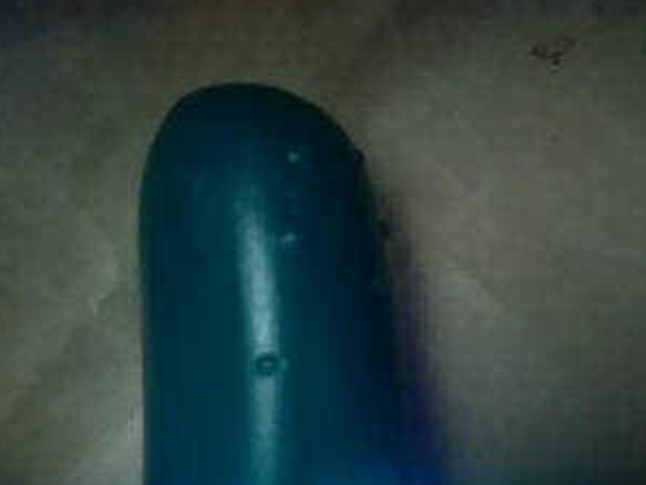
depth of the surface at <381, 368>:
6.4 centimetres.
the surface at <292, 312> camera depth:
6.1 centimetres.
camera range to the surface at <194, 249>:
6.2 centimetres.
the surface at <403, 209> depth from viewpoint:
7.8 centimetres.
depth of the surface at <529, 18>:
8.2 centimetres.
